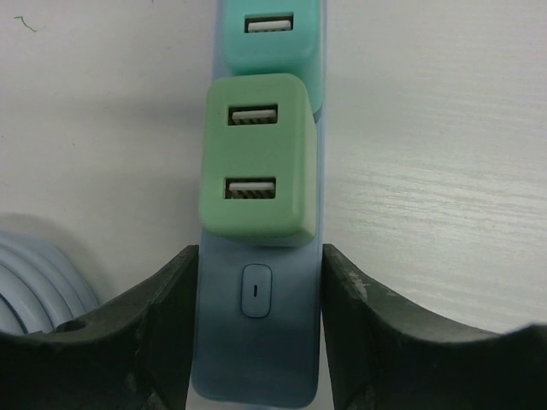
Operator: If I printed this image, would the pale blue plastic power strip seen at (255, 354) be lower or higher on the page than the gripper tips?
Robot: The pale blue plastic power strip seen at (255, 354) is lower in the image.
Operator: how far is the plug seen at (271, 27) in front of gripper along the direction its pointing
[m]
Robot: 0.014m from the fingertips.
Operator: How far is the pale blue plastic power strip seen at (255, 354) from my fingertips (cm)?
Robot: Approximately 4.2cm.
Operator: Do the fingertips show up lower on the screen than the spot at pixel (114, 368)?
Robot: No.
